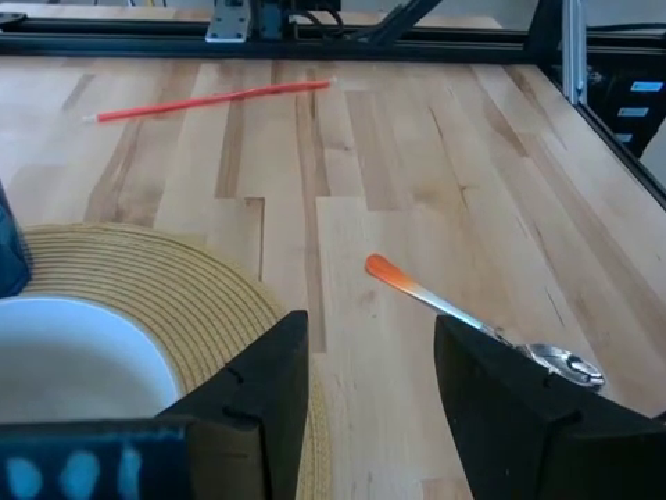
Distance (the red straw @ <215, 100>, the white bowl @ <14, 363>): 351 mm.
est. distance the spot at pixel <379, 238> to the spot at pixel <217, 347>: 154 mm.
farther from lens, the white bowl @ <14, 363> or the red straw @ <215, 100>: The red straw.
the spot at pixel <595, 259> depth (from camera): 358 mm.
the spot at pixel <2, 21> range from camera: 575 mm.
